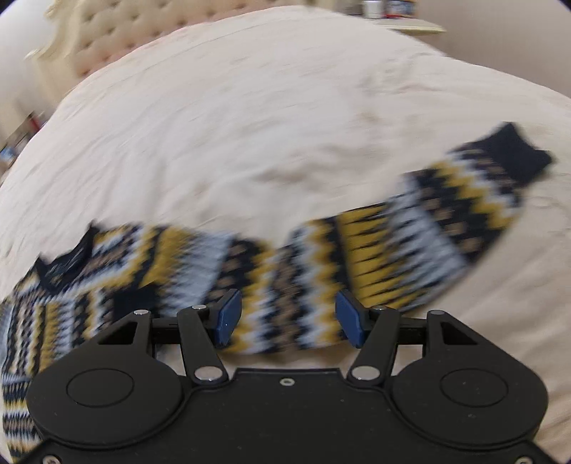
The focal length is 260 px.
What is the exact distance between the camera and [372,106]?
35.9cm

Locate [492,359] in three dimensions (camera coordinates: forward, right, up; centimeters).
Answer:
(5.0, 5.7, -3.4)

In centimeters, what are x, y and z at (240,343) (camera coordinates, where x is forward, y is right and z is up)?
(19.5, -3.4, -8.3)

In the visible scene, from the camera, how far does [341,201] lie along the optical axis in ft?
0.88

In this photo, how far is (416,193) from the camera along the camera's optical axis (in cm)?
18.5

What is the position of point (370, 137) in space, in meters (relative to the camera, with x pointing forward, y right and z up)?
(0.314, 0.112, 0.127)

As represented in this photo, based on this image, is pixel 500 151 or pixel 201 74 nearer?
pixel 500 151

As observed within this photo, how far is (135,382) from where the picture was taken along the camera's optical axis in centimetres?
4.9

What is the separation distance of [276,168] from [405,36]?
2.048ft

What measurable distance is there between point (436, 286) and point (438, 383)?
0.393ft

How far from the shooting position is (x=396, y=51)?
48.3 cm

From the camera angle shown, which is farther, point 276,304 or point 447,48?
point 447,48

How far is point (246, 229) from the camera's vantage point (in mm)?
281

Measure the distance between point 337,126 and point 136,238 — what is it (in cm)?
30.5

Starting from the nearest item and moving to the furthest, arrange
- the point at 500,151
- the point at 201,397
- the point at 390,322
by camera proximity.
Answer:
the point at 201,397, the point at 390,322, the point at 500,151

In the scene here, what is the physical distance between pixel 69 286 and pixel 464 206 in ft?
1.50

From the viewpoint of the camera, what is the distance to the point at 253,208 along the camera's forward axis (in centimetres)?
29.3

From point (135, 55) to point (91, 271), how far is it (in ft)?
3.56

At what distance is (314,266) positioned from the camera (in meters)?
0.21

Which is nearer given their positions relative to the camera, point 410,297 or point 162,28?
point 410,297

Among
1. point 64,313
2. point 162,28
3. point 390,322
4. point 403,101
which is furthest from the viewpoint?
point 162,28

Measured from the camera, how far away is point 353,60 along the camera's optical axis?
1.598ft

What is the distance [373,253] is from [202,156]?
0.30m
